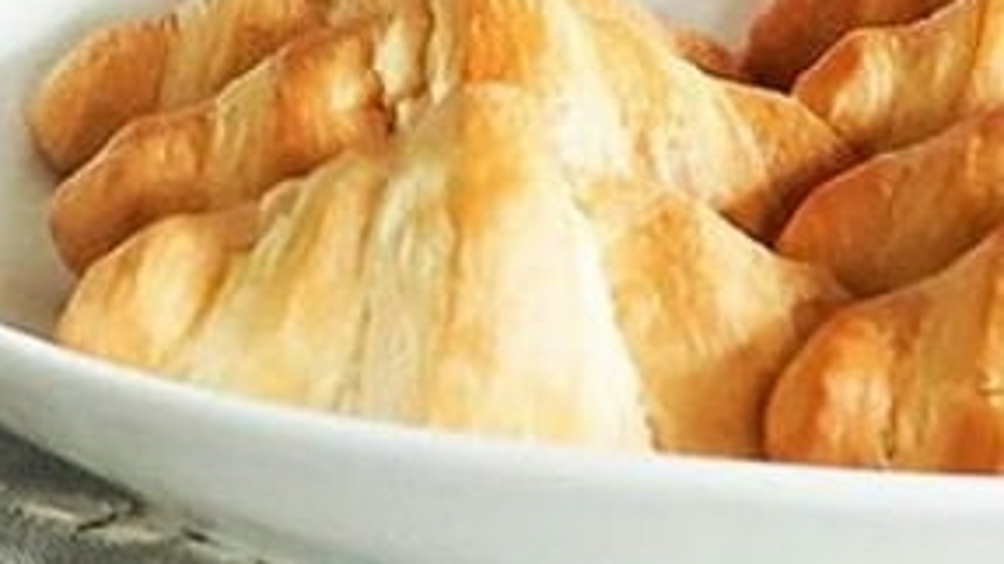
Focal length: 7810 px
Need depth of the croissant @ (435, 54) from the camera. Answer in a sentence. The croissant @ (435, 54) has a depth from the camera of 1190mm.
